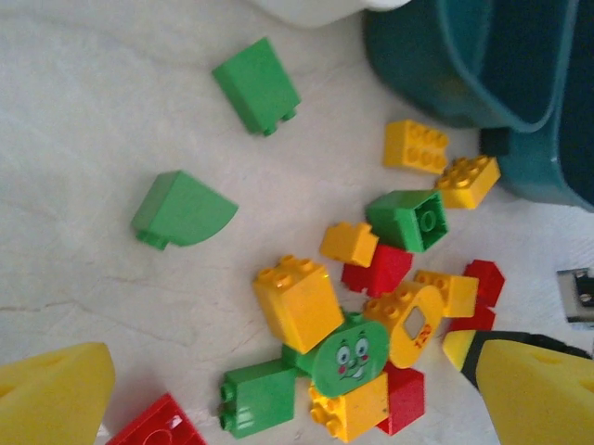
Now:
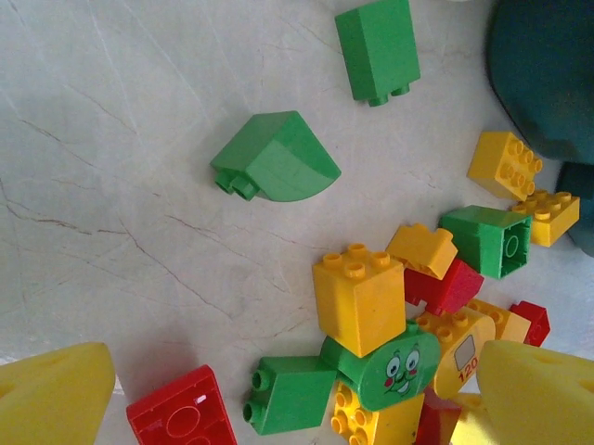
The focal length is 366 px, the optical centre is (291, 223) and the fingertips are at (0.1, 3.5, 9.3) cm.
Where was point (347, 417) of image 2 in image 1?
[322, 407]
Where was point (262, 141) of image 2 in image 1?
[158, 203]
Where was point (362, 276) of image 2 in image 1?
[288, 284]
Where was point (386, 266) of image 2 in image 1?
[310, 270]
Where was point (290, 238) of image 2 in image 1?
[223, 266]
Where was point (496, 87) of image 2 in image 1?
[387, 82]
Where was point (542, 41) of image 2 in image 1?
[404, 41]
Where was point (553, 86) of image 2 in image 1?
[426, 75]
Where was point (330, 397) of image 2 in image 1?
[299, 392]
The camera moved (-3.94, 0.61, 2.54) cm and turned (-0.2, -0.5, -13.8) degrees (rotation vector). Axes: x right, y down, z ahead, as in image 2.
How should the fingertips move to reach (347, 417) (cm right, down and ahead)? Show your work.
Same point in image 1: (322, 407)
Lens distortion: small
With the camera's turn undone = (322, 407) rotated by (0.2, 0.5, 13.8) degrees = (281, 408)
Parallax in x = 281 − 347 = -66 px
Pixels from centre = 281 − 291 = -10 px
Depth = (focal length × move right − pixels from centre × move ahead) / parallax = (366 × (-3.94) − (-10) × 2.54) / (-66) = (-1442.04 − (-25.4)) / (-66) = -1416.64 / (-66) = 21.5 cm
Right of the camera ≈ 3.3 cm
Down from the camera ≈ 11.6 cm
From the fingertips = (right, down, depth) − fingertips = (3.3, 11.6, 21.5) − (0.1, 3.5, 9.3) = (3.2, 8.1, 12.2) cm
Would closing now pinch that exact spot? no
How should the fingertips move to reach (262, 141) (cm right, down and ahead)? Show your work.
Same point in image 1: (158, 203)
Lens distortion: small
With the camera's turn undone = (158, 203) rotated by (0.2, 0.5, 13.8) degrees = (170, 171)
Parallax in x = 170 − 262 = -92 px
Pixels from centre = 170 − 291 = -121 px
Depth = (focal length × move right − pixels from centre × move ahead) / parallax = (366 × (-3.94) − (-121) × 2.54) / (-92) = (-1442.04 − (-307.34)) / (-92) = -1134.7 / (-92) = 12.3 cm
Right of the camera = (x − centre x) × depth / focal length = (262 − 291) × 12.3 / 366 = -1.0 cm
Down from the camera = (y − centre y) × depth / focal length = (141 − 223) × 12.3 / 366 = -2.8 cm
From the fingertips = (right, down, depth) − fingertips = (-1.0, -2.8, 12.3) − (0.1, 3.5, 9.3) = (-1.1, -6.3, 3.0) cm
Would closing now pinch that exact spot? no
